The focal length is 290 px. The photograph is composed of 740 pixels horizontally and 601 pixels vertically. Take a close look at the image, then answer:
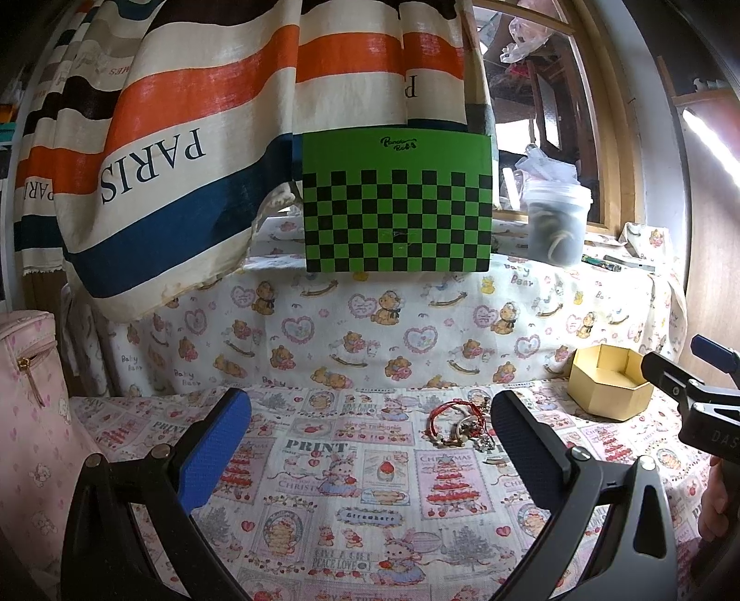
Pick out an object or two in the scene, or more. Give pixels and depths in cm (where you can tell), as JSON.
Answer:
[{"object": "pink bag", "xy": [27, 397]}, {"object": "red cord bracelet", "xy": [451, 408]}, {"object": "green checkered box", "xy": [396, 200], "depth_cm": 23.4}, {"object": "striped curtain", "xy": [184, 115], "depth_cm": 19.4}]

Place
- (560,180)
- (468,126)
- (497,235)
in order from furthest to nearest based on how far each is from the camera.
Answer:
(560,180) → (497,235) → (468,126)

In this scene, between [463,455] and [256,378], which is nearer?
[463,455]

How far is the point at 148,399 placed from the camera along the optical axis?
281mm

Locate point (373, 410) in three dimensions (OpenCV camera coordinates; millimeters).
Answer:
(5, 103, 275)

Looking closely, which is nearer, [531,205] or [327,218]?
[327,218]

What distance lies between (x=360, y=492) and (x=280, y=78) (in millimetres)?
371

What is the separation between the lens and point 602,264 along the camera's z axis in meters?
0.301

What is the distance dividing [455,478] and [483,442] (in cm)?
5.3

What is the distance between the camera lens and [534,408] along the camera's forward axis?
0.845 ft

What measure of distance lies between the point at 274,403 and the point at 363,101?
0.379 meters

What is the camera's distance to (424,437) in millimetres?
237

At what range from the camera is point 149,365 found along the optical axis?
1.086 feet

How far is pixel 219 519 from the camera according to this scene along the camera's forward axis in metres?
0.141

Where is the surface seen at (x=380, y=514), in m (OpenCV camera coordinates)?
(0.009, 0.141, 0.158)

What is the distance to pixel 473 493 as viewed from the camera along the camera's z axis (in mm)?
170

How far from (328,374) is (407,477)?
157mm

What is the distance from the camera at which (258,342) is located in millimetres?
308
